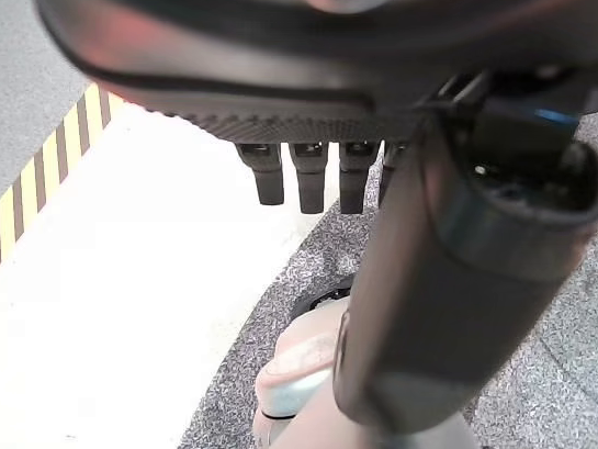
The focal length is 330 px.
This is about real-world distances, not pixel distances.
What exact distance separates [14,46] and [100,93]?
7.91 inches

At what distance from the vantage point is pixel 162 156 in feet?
1.931

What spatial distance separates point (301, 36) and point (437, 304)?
5.9cm

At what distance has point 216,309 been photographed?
53.4cm

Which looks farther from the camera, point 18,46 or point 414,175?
point 18,46

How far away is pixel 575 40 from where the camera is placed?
0.048 metres

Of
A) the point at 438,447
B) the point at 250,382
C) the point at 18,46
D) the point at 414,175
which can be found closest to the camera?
the point at 414,175

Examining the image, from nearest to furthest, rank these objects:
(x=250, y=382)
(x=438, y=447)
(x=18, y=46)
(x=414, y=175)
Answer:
(x=414, y=175) → (x=438, y=447) → (x=250, y=382) → (x=18, y=46)

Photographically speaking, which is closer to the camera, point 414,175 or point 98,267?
point 414,175

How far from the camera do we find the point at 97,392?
0.529 metres

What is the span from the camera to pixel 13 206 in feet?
1.970

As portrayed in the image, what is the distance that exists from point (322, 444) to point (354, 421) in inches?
0.56

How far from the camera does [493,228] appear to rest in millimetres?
58

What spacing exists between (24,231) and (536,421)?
866 mm

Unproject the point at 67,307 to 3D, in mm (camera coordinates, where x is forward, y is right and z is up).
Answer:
(562, -372, -135)

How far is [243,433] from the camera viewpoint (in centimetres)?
49.5

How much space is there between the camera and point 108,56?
57 mm

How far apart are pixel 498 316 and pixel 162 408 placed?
22.46 inches

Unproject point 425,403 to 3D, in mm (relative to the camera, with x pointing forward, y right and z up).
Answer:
(92, 36, -51)

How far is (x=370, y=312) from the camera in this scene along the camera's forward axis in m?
0.088

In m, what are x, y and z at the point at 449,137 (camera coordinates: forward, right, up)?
(0.061, 0.028, 0.016)

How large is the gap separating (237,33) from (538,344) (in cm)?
60.5
